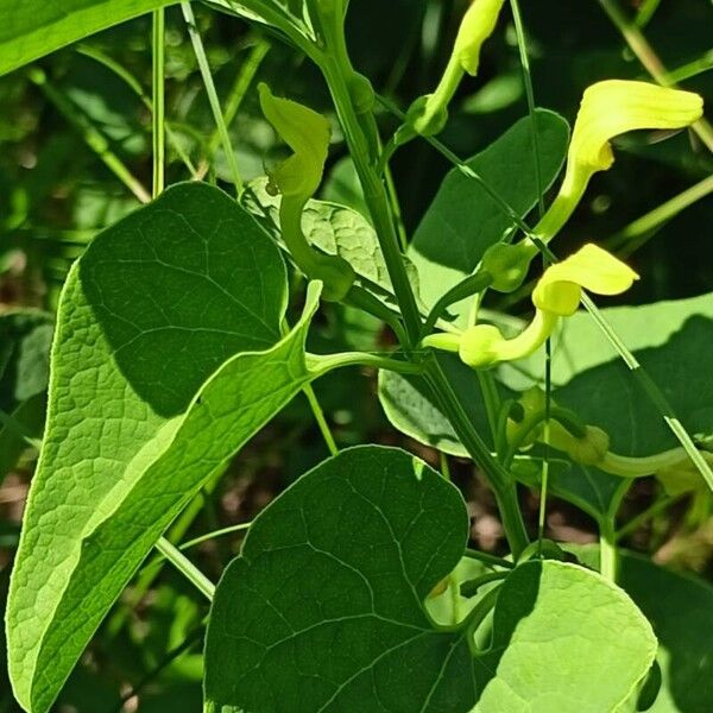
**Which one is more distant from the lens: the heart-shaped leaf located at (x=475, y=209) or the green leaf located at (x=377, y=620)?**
The heart-shaped leaf

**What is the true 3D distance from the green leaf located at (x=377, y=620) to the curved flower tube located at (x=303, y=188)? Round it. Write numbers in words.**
Six centimetres

